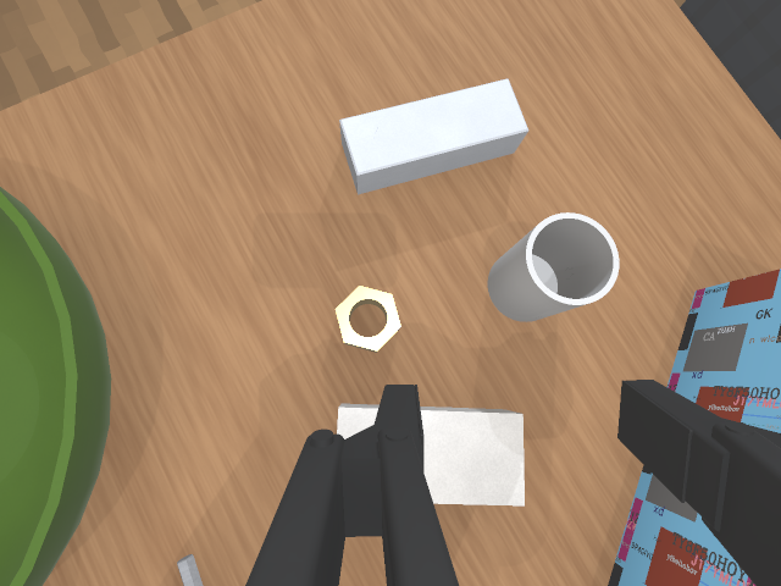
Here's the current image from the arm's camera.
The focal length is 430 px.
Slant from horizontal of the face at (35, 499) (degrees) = 35 degrees
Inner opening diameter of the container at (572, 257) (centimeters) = 3.1cm
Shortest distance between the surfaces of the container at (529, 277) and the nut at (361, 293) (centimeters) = 4.6cm
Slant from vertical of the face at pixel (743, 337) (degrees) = 0 degrees
